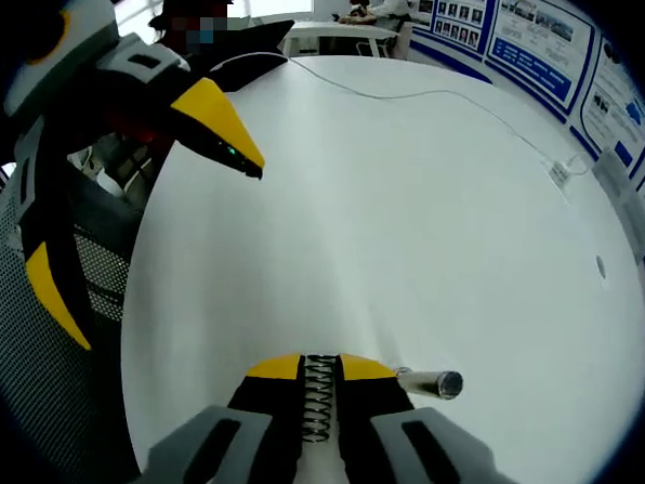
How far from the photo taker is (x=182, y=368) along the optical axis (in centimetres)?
11.1

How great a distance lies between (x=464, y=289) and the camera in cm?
14.0

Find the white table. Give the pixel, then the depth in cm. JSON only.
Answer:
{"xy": [425, 197], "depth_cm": 18.3}

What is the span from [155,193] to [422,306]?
0.878 ft

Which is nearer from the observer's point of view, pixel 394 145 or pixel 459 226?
pixel 459 226

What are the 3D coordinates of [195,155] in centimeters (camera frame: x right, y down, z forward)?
(-14.6, -10.1, 22.1)

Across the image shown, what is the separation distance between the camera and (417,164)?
0.680 feet

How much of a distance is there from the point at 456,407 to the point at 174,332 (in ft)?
0.631

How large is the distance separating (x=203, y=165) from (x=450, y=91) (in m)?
0.495

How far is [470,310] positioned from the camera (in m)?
0.132

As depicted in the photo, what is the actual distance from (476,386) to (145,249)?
27.8 centimetres

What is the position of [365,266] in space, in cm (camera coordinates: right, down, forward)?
(2.9, 1.7, 15.0)

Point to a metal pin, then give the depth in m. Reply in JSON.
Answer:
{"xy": [431, 384], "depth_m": 0.068}

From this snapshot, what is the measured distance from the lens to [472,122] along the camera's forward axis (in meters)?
0.279

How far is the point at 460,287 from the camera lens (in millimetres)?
141

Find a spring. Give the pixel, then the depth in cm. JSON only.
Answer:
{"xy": [317, 408], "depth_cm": 9.3}

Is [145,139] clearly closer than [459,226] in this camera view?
Yes

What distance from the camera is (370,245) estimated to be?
15.9 cm

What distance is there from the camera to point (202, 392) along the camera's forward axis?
104 millimetres

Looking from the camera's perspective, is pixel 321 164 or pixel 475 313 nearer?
pixel 475 313
